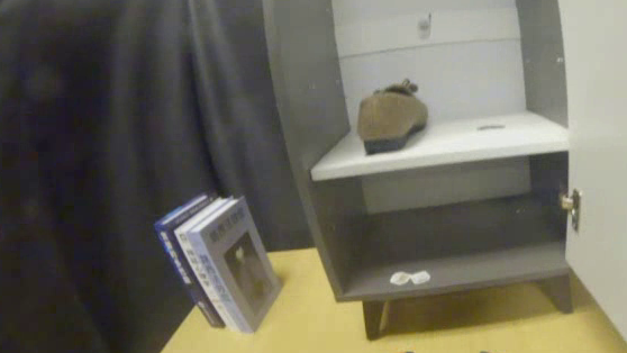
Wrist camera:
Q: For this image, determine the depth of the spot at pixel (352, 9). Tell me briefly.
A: 61.3 cm from the camera.
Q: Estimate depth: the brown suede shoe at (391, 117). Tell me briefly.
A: Estimated at 41.6 cm.
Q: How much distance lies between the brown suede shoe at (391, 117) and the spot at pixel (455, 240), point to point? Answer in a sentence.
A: It's about 28.7 cm.
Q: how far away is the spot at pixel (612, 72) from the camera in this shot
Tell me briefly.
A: Maybe 23.8 cm.
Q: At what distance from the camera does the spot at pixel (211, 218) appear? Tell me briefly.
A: Depth: 59.6 cm.
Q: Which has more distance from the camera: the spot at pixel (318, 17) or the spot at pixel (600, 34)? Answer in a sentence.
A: The spot at pixel (318, 17), it's more distant.
